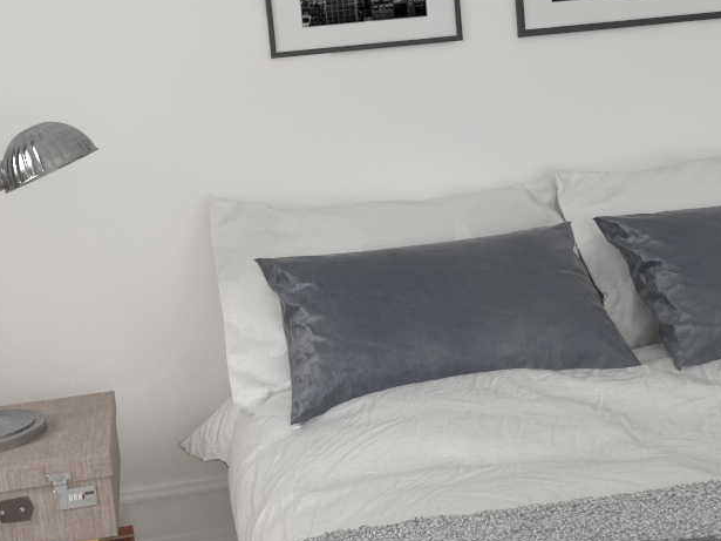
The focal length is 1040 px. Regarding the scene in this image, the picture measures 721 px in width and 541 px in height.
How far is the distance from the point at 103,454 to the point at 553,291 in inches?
42.5

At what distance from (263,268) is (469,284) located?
51cm

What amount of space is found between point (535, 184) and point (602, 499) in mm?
1386

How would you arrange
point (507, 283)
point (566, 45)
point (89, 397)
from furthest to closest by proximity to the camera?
point (566, 45) → point (89, 397) → point (507, 283)

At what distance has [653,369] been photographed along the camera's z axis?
2384 millimetres

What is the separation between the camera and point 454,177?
299cm

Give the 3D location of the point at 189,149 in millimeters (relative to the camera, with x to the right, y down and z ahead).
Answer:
(-469, -331, 2817)

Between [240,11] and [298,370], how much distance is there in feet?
3.44

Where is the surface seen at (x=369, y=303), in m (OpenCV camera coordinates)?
(0.02, 0.07, 2.38)

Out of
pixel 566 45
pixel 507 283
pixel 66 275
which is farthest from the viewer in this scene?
pixel 566 45

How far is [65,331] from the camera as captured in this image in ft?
9.23

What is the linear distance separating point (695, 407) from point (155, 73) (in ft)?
5.21

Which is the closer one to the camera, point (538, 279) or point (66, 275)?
point (538, 279)

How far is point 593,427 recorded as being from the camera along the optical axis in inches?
83.1

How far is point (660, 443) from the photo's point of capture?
2076 millimetres

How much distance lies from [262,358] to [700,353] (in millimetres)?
1011

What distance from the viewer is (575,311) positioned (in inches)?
95.4

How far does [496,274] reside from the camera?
2466mm

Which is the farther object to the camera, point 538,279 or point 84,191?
point 84,191

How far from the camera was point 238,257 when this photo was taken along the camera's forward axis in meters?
2.63

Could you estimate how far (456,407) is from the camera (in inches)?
86.4

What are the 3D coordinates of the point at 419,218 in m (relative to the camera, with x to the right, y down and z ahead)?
(0.15, -0.13, 2.70)

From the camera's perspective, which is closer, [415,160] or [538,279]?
[538,279]
